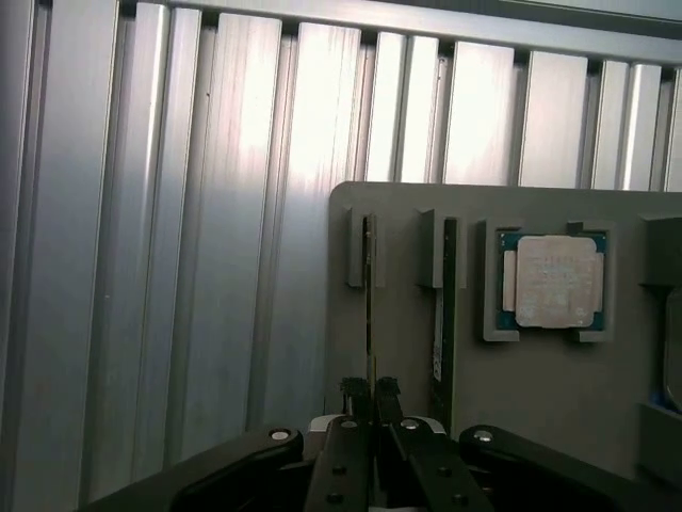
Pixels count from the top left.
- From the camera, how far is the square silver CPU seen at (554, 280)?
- 19.2 cm
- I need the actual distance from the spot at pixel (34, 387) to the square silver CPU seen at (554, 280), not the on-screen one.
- 25.5 cm
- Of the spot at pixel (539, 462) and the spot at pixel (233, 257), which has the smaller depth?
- The spot at pixel (539, 462)
